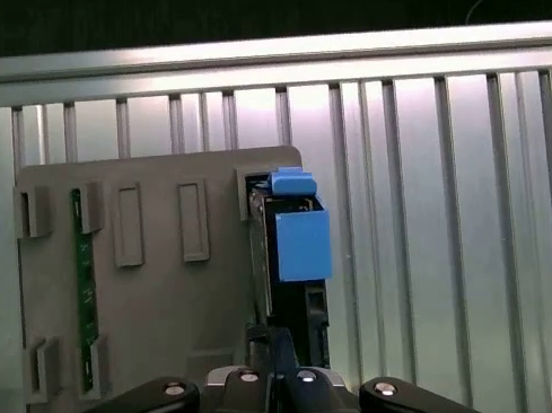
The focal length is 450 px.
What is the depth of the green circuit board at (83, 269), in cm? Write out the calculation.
Actual size ≈ 13.4 cm
Edges: (78, 189), (92, 387)
Size in the image = sqrt((92 - 78)^2 + (387 - 189)^2) = 198 px
Distance = focal length * actual size / size in the image = 450 * 13.4 / 198 = 30.5 cm
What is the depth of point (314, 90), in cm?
33.3
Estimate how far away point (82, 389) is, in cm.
29.2
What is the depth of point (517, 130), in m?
0.332
